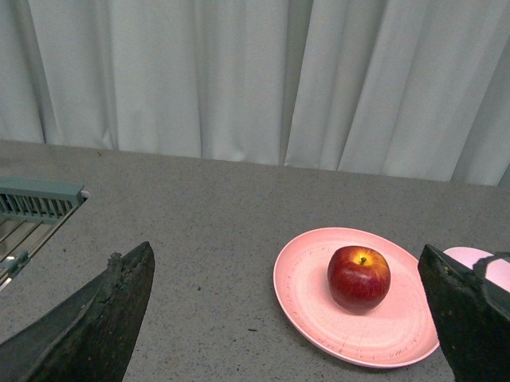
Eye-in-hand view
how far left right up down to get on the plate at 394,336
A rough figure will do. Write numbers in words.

right by one hundred sixty-four millimetres; down by two hundred eighty-two millimetres

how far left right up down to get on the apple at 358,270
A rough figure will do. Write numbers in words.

right by one hundred seventeen millimetres; down by two hundred six millimetres

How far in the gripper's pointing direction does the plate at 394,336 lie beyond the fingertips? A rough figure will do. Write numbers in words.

one hundred seventy-four millimetres

